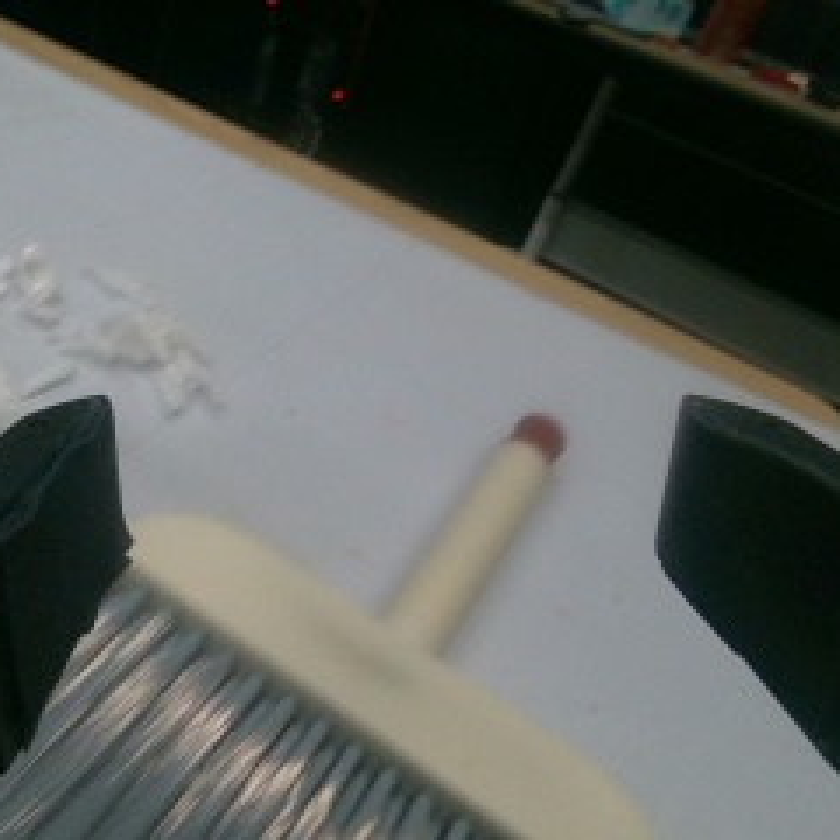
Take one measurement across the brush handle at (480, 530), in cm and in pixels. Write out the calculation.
Real size ≈ 2.1 cm
Endpoints: (453, 513), (506, 547)
Size in the image = √((506 − 453)² + (547 − 513)²) = 63 px
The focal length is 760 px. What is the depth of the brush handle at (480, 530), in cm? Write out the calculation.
Depth = focal length × real size / size in the image = 760 × 2.1 / 63 = 25.3 cm
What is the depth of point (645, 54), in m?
1.125
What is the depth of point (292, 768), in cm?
17.2
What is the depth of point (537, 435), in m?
0.303
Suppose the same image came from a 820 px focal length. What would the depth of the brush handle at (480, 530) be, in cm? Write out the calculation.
Depth = focal length × real size / size in the image = 820 × 2.1 / 63 = 27.3 cm
